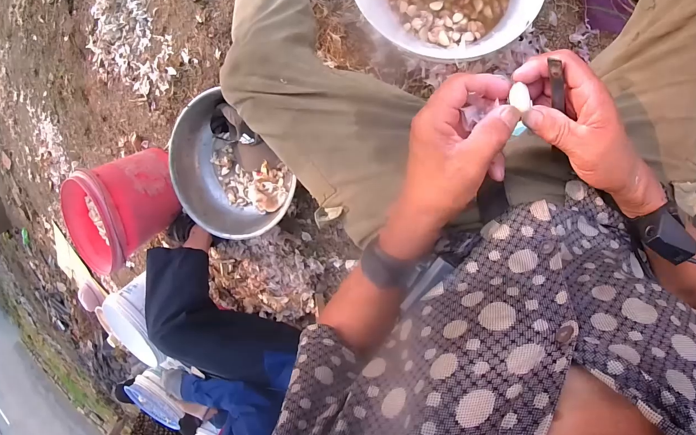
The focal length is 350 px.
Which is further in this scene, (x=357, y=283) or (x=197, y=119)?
(x=197, y=119)

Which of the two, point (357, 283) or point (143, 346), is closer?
point (357, 283)

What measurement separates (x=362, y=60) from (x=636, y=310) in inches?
28.28

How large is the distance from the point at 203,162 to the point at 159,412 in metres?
1.55

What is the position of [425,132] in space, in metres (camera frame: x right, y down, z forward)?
(0.061, -0.067, 0.262)

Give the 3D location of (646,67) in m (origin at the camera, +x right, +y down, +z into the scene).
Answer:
(0.311, -0.154, 0.233)

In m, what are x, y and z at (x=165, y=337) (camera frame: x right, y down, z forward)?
(-0.414, 0.273, 0.661)

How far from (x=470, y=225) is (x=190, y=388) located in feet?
2.84

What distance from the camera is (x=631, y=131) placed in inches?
10.34

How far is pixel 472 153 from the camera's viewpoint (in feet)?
0.81

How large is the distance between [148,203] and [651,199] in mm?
1124

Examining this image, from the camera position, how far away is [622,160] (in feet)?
0.69

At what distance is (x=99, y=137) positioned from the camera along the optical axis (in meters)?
1.14

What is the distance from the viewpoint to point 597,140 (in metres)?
0.21

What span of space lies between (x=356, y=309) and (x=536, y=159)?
0.838 ft

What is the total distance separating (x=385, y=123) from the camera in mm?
424

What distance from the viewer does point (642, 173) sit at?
21.5cm

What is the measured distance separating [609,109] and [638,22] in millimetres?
190

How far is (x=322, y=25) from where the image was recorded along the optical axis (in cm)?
72.1

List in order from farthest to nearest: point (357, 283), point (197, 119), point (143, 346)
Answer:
point (143, 346), point (197, 119), point (357, 283)

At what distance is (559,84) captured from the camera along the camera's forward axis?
22.1 centimetres

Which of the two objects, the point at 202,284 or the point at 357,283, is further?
the point at 202,284

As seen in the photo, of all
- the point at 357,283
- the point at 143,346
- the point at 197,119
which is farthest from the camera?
the point at 143,346
